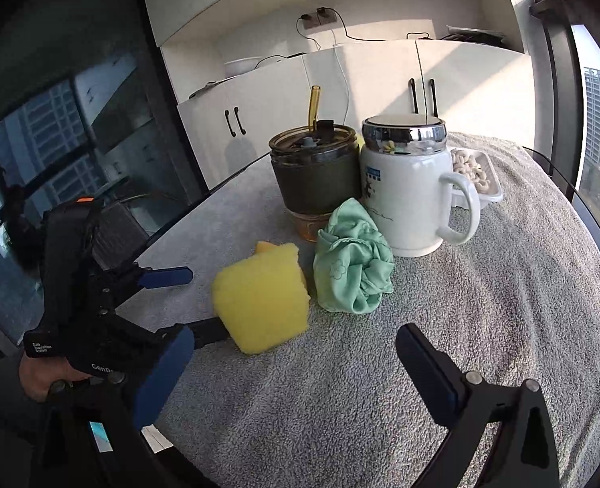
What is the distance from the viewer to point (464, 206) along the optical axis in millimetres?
248

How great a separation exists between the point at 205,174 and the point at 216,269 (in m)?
1.18

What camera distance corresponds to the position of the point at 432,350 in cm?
7.8

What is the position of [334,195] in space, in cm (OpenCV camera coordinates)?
(3.1, -4.4, 22.0)

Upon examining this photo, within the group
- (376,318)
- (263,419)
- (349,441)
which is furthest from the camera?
(376,318)

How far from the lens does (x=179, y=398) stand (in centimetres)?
14.6

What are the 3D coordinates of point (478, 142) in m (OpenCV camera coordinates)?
(0.438, -0.254, 0.448)

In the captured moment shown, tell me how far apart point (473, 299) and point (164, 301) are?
30.8 cm

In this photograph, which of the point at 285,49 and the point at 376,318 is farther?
the point at 285,49

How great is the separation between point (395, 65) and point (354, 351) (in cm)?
78.0

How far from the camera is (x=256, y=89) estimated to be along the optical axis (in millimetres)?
821

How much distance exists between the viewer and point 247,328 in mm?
150

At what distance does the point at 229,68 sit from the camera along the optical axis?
34.75 inches

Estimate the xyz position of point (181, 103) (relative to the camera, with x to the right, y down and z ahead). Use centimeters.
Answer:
(-62.0, -75.4, 103.8)

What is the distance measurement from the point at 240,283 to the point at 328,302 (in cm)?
6.2

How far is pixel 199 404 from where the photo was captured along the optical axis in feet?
0.47

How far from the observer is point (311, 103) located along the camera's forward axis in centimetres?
19.8

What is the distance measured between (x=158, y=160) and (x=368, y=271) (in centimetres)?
165.2

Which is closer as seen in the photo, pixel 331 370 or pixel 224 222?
pixel 331 370

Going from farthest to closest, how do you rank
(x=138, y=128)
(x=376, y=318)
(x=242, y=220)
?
(x=138, y=128) → (x=242, y=220) → (x=376, y=318)

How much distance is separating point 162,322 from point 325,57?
0.84m

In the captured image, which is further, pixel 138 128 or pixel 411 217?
pixel 138 128

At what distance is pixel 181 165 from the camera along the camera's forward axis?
1214 millimetres
